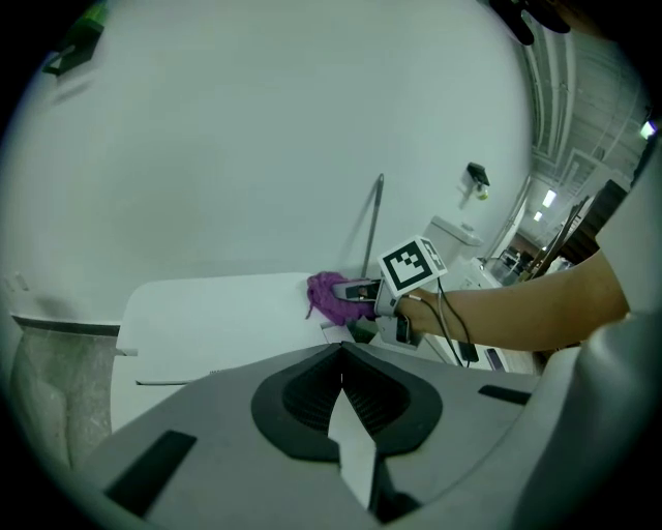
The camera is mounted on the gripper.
Prompt: The tank at (x=206, y=311) is how far from the camera?
Response: 214mm

Prompt: The cloth at (x=329, y=296) is how far from the camera?
Response: 301mm

Prompt: The point at (x=295, y=196) is how far from the camera?
Response: 449mm

Prompt: The point at (x=383, y=137) is how far from the camera?
Response: 433mm

Prompt: The point at (x=236, y=265) is how far from the camera?
Response: 493mm

Prompt: The point at (x=280, y=136) is how far from the camera?
Response: 324mm

